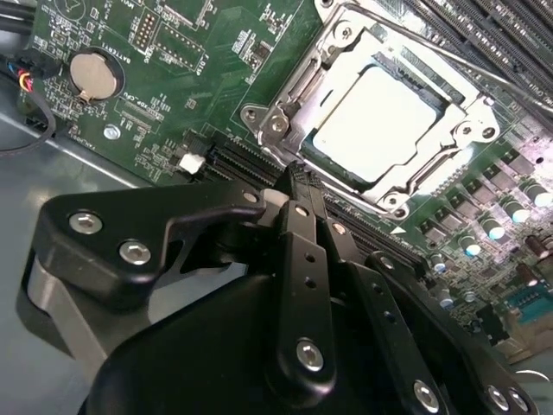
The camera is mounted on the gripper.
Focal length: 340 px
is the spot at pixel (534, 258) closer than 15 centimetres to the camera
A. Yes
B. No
B. No
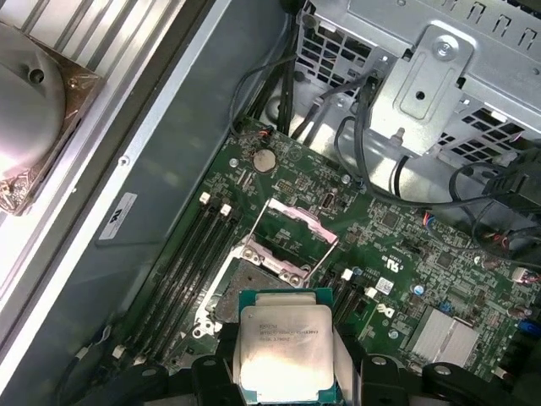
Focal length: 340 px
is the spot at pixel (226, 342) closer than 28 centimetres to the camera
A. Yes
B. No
A. Yes
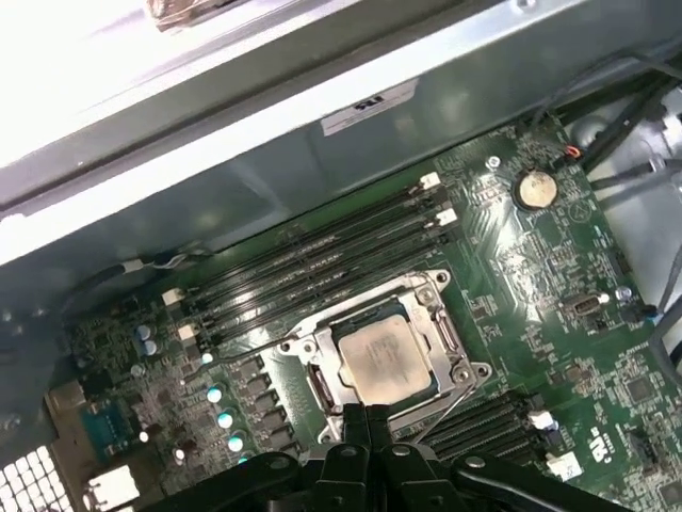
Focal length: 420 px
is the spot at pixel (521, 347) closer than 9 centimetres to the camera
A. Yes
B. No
B. No
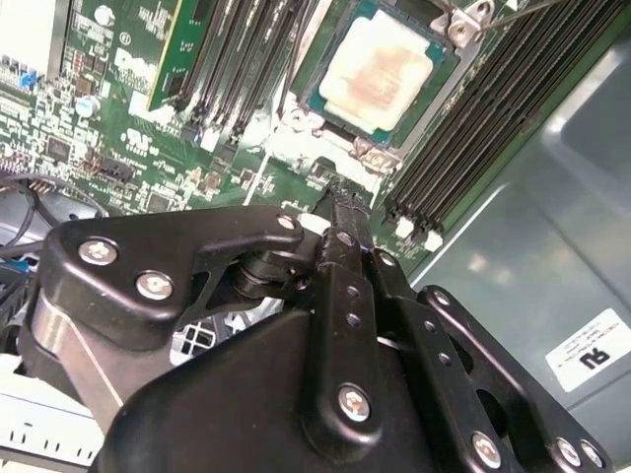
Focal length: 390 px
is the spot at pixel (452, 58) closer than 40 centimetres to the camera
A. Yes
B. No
A. Yes
